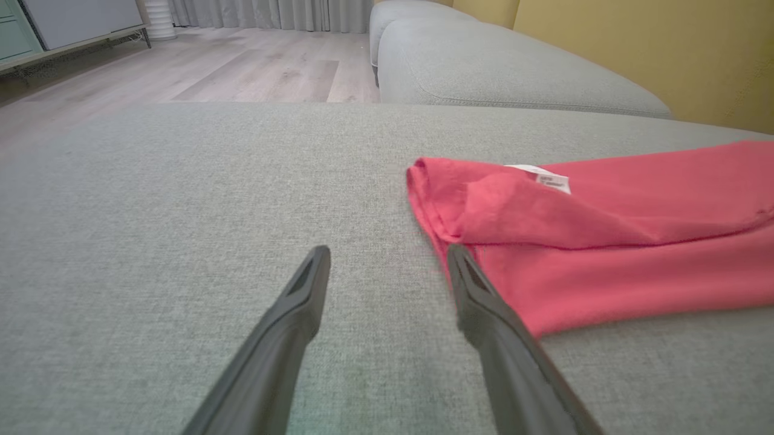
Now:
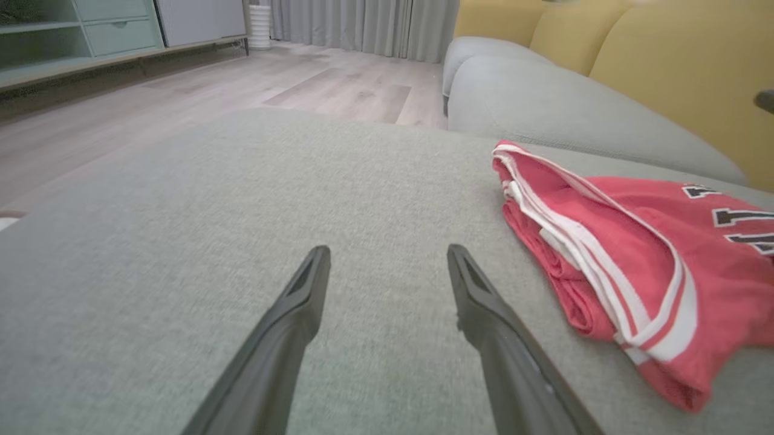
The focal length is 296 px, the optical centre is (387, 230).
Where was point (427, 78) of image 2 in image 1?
[355, 49]
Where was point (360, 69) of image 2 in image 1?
[281, 48]
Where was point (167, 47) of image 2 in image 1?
[47, 50]
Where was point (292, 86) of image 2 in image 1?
[206, 75]
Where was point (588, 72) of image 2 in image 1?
[511, 25]
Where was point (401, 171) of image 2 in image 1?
[298, 161]
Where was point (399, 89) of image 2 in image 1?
[326, 65]
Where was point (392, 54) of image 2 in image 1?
[314, 28]
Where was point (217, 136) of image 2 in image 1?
[63, 152]
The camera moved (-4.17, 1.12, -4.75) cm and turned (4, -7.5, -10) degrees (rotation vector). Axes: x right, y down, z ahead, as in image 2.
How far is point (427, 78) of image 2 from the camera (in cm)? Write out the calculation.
Same point in image 1: (355, 49)
Lens distortion: small
With the camera's turn undone = (355, 49) rotated by (-4, 7.5, 10) degrees = (423, 77)
Shift in x = 423 - 427 = -4 px, too small to triangulate
Estimated depth ≈ 246.3 cm
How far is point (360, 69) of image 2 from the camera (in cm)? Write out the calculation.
Same point in image 1: (281, 48)
Lens distortion: small
With the camera's turn undone = (281, 48) rotated by (-4, 7.5, 10) degrees = (355, 69)
Shift in x = 355 - 360 = -5 px, too small to triangulate
Estimated depth ≈ 244.4 cm
